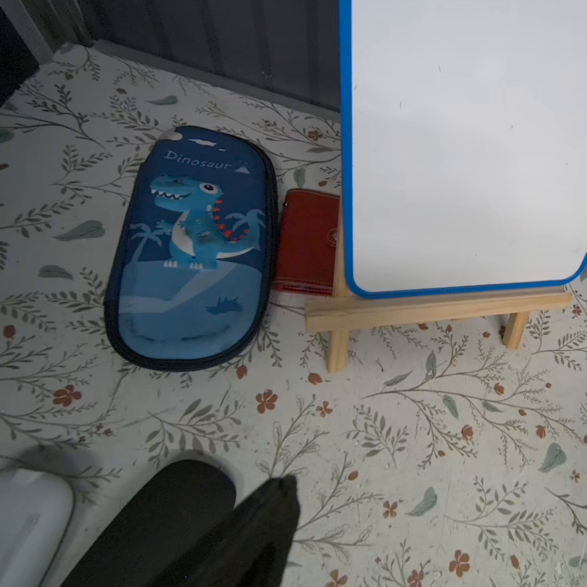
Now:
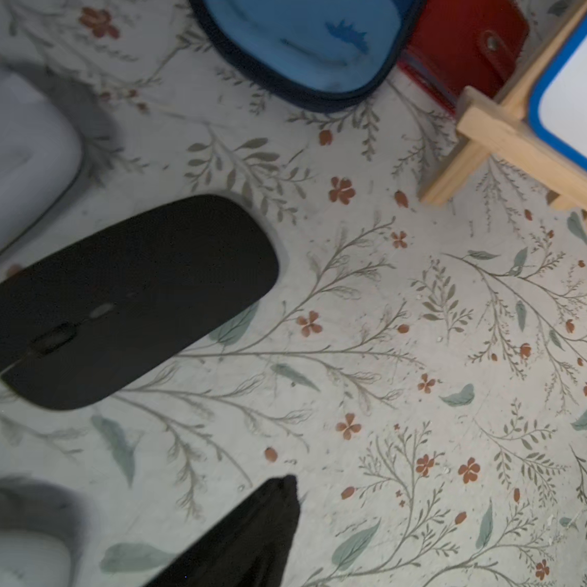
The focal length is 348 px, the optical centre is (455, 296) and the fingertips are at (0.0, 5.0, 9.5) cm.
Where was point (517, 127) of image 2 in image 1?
[347, 307]
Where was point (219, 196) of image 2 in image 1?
[177, 461]
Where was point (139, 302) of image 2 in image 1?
[138, 570]
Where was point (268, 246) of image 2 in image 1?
[222, 475]
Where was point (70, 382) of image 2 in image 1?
out of view
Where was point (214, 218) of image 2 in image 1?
[176, 480]
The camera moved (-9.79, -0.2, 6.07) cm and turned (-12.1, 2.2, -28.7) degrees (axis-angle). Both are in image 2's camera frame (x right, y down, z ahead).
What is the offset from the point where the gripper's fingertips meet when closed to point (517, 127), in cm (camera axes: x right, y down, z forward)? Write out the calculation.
Match in image 1: (347, 307)
Lens distortion: small
Without the rotation = (347, 307) rotated by (12.1, -2.2, 28.7) degrees = (356, 176)
Shift in x = 356 - 517 = -161 px
Pixels from centre = 356 - 455 = -99 px
Depth = (focal length * move right - pixels from centre * move ahead) / shift = (348 * (-9.79) - (-99) * 6.07) / (-161) = (-3406.92 - (-600.93)) / (-161) = -2805.99 / (-161) = 17.4 cm
Right of the camera ~ 3.1 cm
Down from the camera ~ -8.0 cm
From the fingertips = (right, down, depth) - fingertips = (3.1, -8.0, 17.4) - (0.0, 5.0, 9.5) = (3.1, -13.0, 7.9) cm
If I closed now, would that point be between the fingertips? no
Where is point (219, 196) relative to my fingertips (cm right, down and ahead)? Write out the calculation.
Match in image 1: (177, 461)
Lens distortion: small
Without the rotation = (177, 461) rotated by (12.1, -2.2, 28.7) degrees = (137, 233)
Shift in x = 137 - 219 = -82 px
Pixels from centre = 137 - 455 = -318 px
Depth = (focal length * move right - pixels from centre * move ahead) / shift = (348 * (-9.79) - (-318) * 6.07) / (-82) = (-3406.92 - (-1930.26)) / (-82) = -1476.66 / (-82) = 18.0 cm
Right of the camera ~ -12.2 cm
Down from the camera ~ -4.9 cm
From the fingertips = (right, down, depth) - fingertips = (-12.2, -4.9, 18.0) - (0.0, 5.0, 9.5) = (-12.2, -9.9, 8.5) cm
If I closed now, would that point be between the fingertips? no
